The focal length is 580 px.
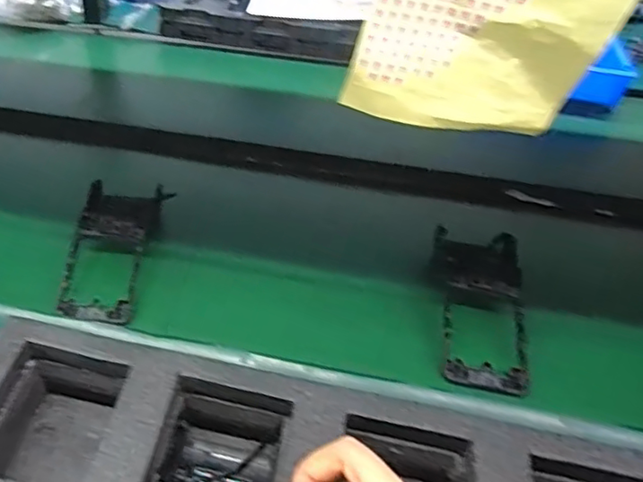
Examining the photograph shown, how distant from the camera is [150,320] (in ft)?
1.78

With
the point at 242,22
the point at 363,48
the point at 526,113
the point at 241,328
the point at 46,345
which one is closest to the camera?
the point at 363,48

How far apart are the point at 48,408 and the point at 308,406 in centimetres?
21.3

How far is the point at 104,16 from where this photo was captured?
3.281ft

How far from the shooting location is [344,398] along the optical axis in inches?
16.30

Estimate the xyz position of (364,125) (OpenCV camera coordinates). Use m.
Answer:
(0.076, -0.214, 1.072)

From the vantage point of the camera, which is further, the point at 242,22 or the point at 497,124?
the point at 242,22

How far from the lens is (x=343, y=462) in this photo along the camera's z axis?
0.35 m

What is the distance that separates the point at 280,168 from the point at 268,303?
226mm

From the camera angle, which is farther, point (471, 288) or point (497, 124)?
point (471, 288)

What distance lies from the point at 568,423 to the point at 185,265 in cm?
35.9

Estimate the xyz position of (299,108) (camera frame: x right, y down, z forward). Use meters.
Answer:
(-0.043, -0.255, 1.101)

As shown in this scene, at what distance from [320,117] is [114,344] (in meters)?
0.77

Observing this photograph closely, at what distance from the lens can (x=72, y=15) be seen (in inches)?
39.04

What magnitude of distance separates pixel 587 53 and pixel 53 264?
0.54 metres

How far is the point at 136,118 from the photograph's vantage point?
1.09 meters

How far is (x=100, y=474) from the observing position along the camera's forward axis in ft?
1.16

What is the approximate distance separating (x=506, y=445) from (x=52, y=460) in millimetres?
312

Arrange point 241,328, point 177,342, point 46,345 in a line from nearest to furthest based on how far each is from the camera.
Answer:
point 46,345, point 177,342, point 241,328

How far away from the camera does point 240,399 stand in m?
0.42

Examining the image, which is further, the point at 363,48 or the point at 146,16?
the point at 146,16

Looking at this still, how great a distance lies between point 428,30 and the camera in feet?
1.02

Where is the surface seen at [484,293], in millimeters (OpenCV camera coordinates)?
(153, 48, 594)
